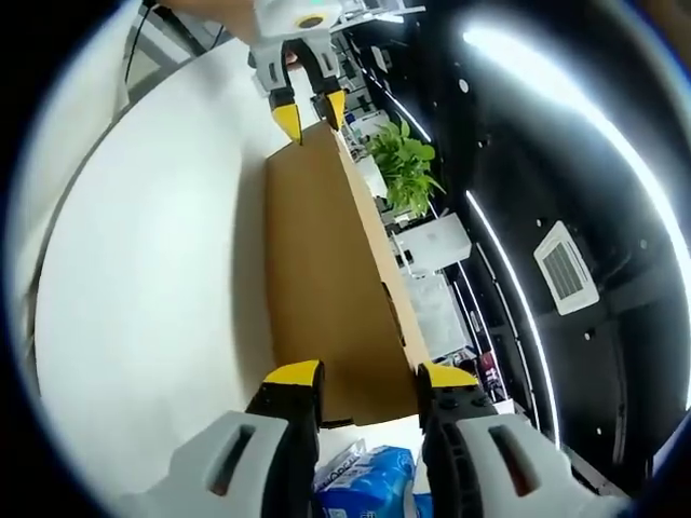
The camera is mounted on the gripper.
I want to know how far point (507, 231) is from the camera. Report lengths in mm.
Approximately 3109 mm.

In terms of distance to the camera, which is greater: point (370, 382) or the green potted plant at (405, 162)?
My answer is the green potted plant at (405, 162).

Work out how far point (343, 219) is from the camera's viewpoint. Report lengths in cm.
15.9 cm from the camera.

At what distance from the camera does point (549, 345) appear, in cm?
About 260.9 cm.

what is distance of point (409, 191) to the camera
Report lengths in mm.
Estimated at 757 mm.

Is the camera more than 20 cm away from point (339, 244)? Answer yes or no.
no

